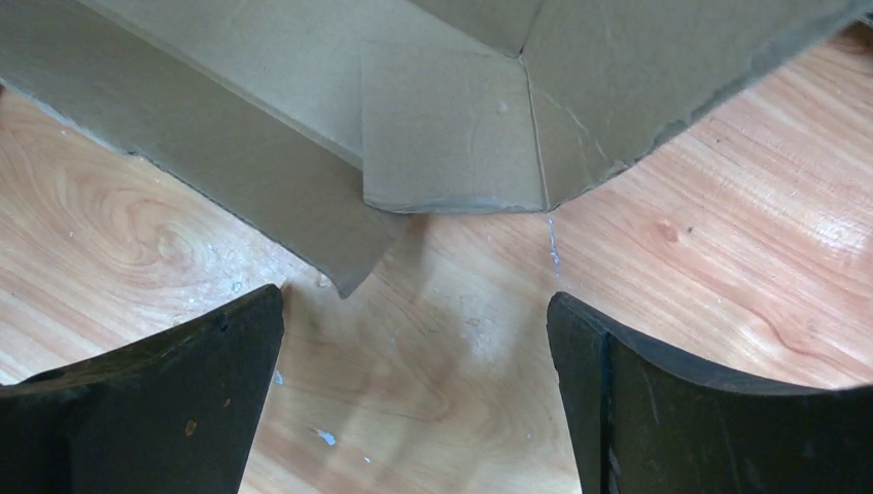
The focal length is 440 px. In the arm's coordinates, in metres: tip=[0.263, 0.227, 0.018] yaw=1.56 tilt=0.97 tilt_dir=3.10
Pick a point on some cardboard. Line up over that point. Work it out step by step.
Cardboard: at (268, 95)
Spot straight below the gripper: (414, 297)
Offset right in the image ≈ -0.052 m
Offset up in the image ≈ 0.071 m
Image right, in the arm's axes = (cos(yaw), sin(yaw)) = (cos(1.56), sin(1.56)) = (0.011, 1.000)
Image up, in the arm's axes = (-sin(yaw), cos(yaw)) = (-1.000, 0.011)
Move = offset right × image right + offset up × image up = -0.052 × (0.011, 1.000) + 0.071 × (-1.000, 0.011) = (-0.072, -0.051) m
New position = tip + move = (0.263, 0.227) + (-0.072, -0.051) = (0.191, 0.176) m
Length of the move = √((-0.072)² + (-0.051)²) = 0.088 m
Lined up before the move (within 0.02 m)? 0.088 ≥ 0.02, so no
